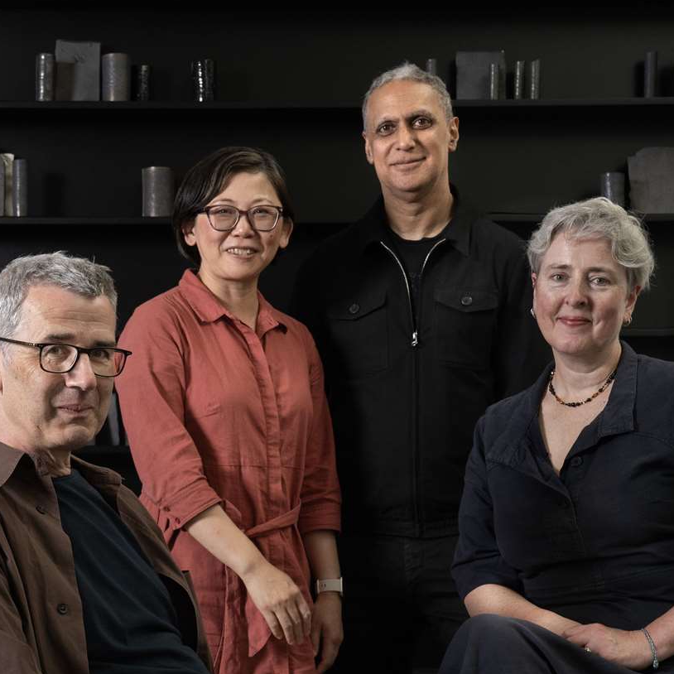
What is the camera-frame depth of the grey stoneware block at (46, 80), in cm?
373.6
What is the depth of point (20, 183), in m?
3.770
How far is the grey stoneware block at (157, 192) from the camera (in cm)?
374.0
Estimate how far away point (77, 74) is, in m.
3.801
